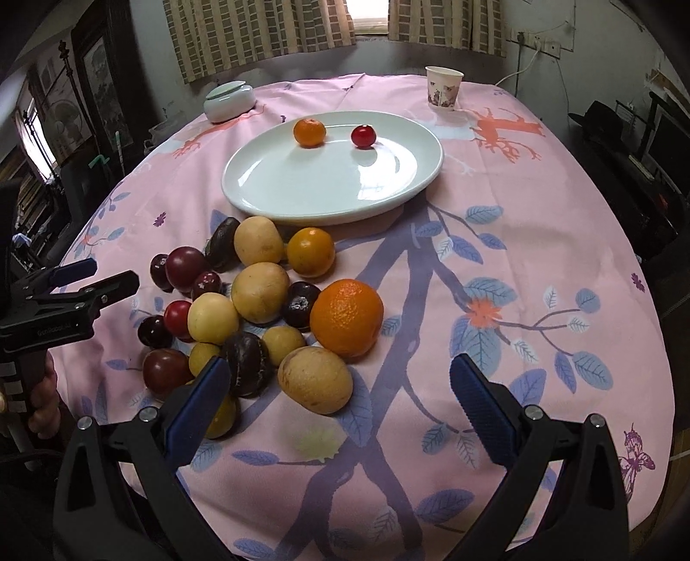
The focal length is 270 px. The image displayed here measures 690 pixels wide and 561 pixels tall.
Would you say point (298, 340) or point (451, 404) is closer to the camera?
point (451, 404)

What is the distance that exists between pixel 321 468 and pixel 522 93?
1366mm

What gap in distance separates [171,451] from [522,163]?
409 mm

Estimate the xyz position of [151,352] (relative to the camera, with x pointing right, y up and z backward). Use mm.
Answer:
(-135, -50, -148)

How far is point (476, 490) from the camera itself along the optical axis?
3.84 inches

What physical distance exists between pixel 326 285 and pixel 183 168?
1.267 feet

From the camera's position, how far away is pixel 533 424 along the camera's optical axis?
0.06 meters

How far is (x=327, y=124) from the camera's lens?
346 mm

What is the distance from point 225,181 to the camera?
26.0 cm

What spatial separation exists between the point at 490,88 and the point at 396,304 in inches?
27.65

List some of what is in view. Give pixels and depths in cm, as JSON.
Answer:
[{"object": "big white plate", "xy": [301, 190], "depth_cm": 27.4}, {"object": "little red round fruit", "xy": [363, 136], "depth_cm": 29.6}]

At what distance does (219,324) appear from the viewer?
0.535 ft

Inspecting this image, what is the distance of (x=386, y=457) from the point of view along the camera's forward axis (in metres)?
0.13

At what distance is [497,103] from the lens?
40.4 centimetres

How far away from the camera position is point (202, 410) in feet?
0.26

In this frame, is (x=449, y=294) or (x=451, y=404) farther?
(x=449, y=294)

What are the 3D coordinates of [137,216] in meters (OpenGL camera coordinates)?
(-0.323, 0.103, -0.320)
